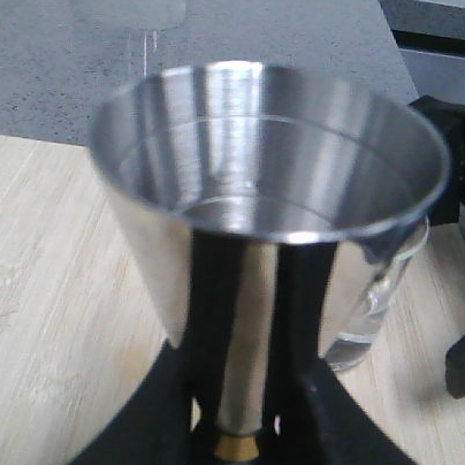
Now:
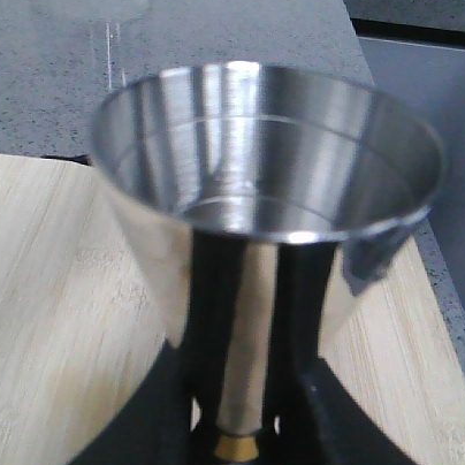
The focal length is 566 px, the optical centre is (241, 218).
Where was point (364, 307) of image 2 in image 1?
[416, 302]
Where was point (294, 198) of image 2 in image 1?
moved
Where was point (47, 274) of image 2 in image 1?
[110, 256]
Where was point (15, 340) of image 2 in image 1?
[82, 315]
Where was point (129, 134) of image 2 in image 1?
moved
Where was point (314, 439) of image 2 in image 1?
on the gripper
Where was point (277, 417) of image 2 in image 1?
on the gripper
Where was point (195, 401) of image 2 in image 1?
on the gripper
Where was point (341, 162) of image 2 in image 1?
moved
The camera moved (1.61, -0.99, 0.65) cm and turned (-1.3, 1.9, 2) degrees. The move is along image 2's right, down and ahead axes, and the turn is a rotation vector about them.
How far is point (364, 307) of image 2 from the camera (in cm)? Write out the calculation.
In image 1: (416, 302)
Lens distortion: small
Corrected for the turn = (416, 302) rotated by (1.3, -1.9, -2) degrees = (398, 282)
Parallax in x = 398 − 364 = 34 px
Pixels from centre = 398 − 241 = 157 px
Depth = (focal length × move right − pixels from centre × move ahead) / parallax = (566 × 1.61 − 157 × 0.65) / 34 = (911.26 − 102.05) / 34 = 809.21 / 34 = 23.8 cm
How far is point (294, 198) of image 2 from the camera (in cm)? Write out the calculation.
In image 1: it moved, so can't triangulate
Depth ≈ 12.1 cm
